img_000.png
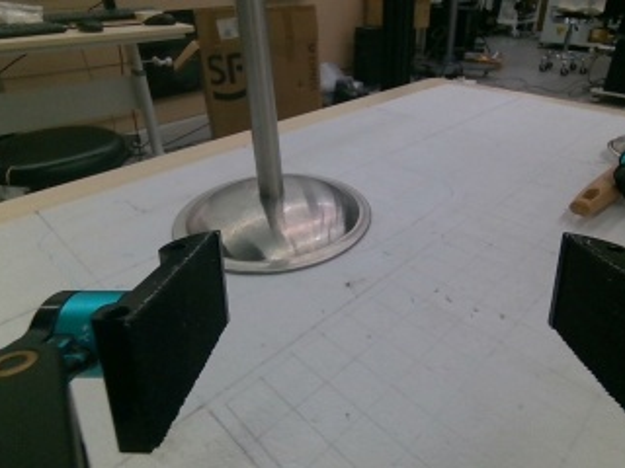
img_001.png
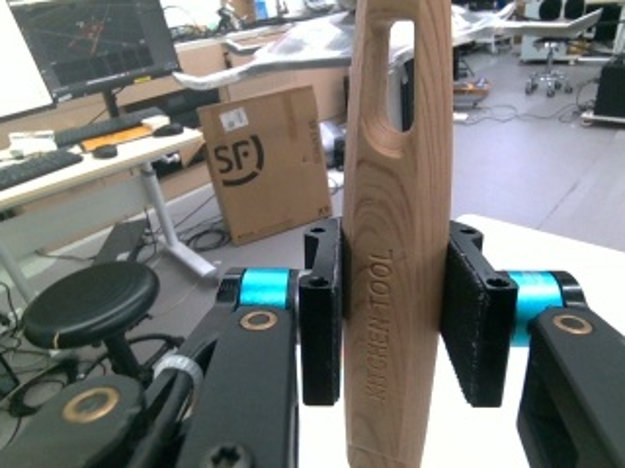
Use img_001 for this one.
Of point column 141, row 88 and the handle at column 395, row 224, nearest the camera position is the handle at column 395, row 224.
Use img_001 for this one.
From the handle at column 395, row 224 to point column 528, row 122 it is 341.2 cm.
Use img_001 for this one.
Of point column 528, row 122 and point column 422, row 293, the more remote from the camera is point column 528, row 122.
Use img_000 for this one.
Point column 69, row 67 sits 200.3 cm from the camera.
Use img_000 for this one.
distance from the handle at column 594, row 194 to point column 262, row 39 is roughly 27.0 cm
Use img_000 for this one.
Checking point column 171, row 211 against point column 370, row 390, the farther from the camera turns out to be point column 171, row 211.
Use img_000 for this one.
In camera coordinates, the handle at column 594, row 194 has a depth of 31.2 cm.
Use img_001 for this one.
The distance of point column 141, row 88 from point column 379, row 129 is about 252.6 cm.
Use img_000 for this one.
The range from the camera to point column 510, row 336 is 21.6 cm.
